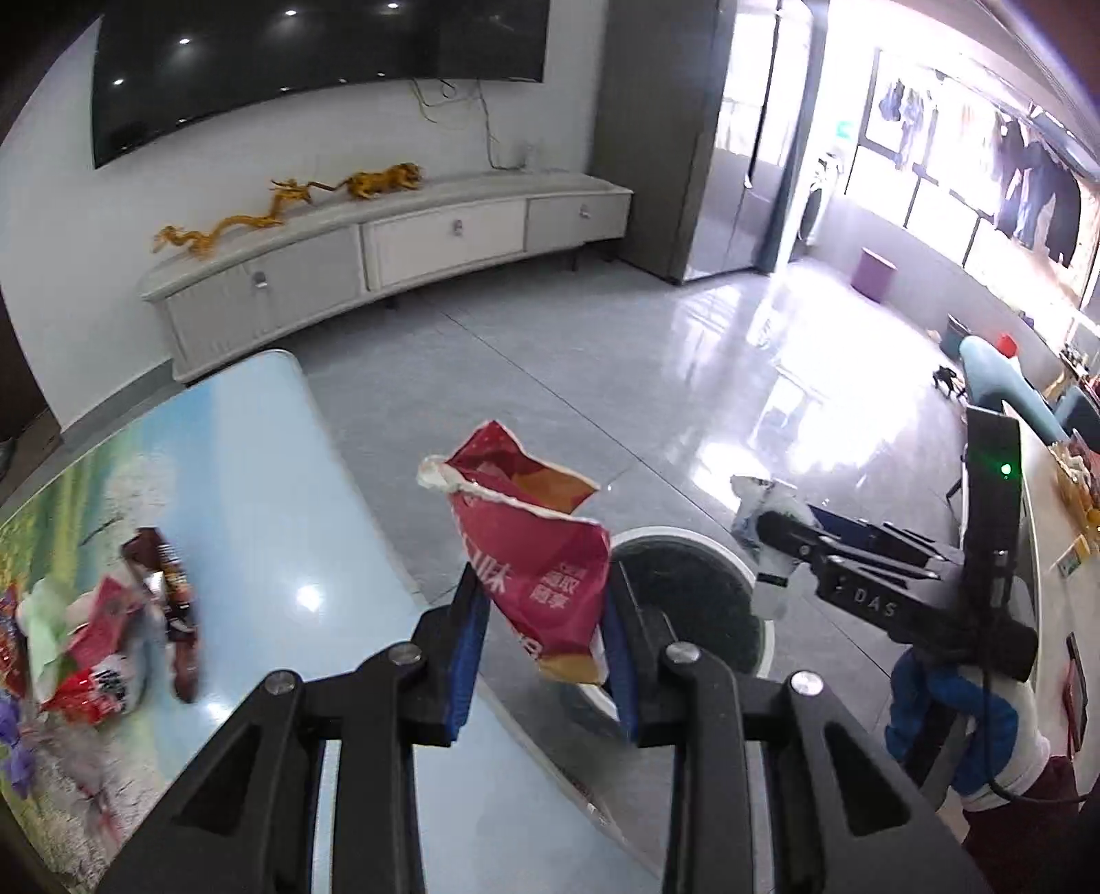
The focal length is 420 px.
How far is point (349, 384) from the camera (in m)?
1.031
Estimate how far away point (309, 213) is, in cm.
92.3
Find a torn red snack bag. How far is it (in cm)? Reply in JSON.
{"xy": [540, 563], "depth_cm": 10.1}
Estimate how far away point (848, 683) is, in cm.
58.9
